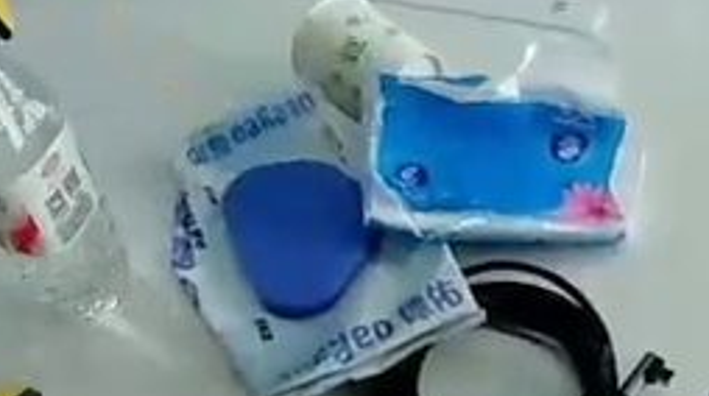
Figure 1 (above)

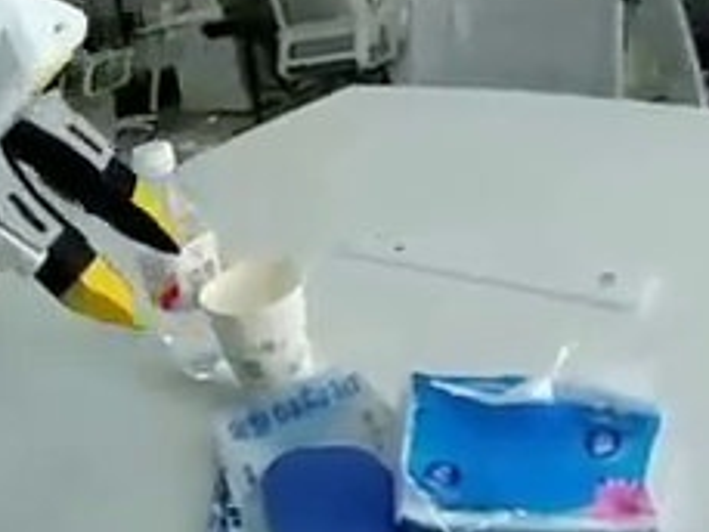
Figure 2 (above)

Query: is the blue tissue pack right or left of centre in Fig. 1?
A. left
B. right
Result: B
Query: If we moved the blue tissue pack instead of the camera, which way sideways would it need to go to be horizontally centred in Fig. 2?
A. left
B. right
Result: A
